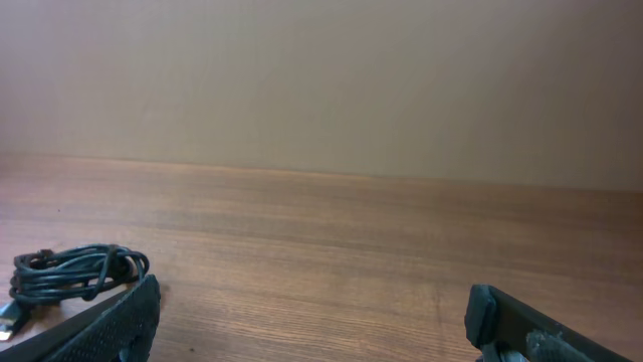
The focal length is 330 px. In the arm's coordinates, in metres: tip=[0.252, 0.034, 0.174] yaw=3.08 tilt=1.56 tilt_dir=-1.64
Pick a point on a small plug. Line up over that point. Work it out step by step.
Small plug: pixel (21, 311)
Spot straight below the gripper: below the image
Gap right in the image ≈ -0.285 m
Gap up in the image ≈ 0.156 m
Image right, in the arm's axes = (cos(yaw), sin(yaw)) = (cos(3.08), sin(3.08)) = (-0.998, 0.062)
Image up, in the arm's axes = (-sin(yaw), cos(yaw)) = (-0.062, -0.998)
Move = gap right * image right + gap up * image up = -0.285 * (-0.998, 0.062) + 0.156 * (-0.062, -0.998) = (0.275, -0.173) m
Target = tip + move = (0.252, 0.034) + (0.275, -0.173) = (0.527, -0.139) m
Length of the move = sqrt(0.275^2 + (-0.173)^2) = 0.325 m
Lined up to begin with (within 0.02 m)? 0.325 >= 0.02, so no
